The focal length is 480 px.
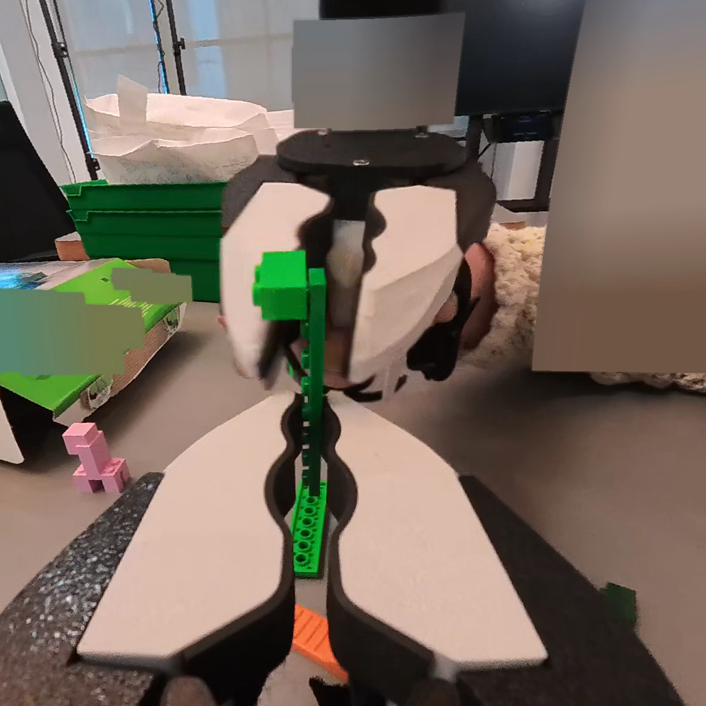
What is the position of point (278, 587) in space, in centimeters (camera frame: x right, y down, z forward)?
(-1.2, 3.5, 6.7)

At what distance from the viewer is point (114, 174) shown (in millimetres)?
537

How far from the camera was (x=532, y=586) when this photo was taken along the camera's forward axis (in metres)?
0.07

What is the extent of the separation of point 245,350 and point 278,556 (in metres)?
0.06

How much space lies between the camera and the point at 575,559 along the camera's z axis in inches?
8.34

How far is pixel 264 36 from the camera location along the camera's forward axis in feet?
12.28

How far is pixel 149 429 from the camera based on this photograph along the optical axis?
31.2cm

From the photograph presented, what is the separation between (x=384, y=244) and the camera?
5.65 inches

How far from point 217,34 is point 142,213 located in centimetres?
388.0

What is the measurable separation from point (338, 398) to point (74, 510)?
0.20 metres

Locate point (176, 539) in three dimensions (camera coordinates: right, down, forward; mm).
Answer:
(-30, 31, 74)

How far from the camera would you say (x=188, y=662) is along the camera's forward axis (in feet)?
0.18

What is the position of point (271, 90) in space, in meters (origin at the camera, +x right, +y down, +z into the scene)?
(-0.652, -1.886, 3.864)

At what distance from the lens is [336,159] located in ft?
0.63

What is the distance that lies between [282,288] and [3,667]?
77 millimetres

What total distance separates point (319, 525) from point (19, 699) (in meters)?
0.18

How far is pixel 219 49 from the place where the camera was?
3.77 metres
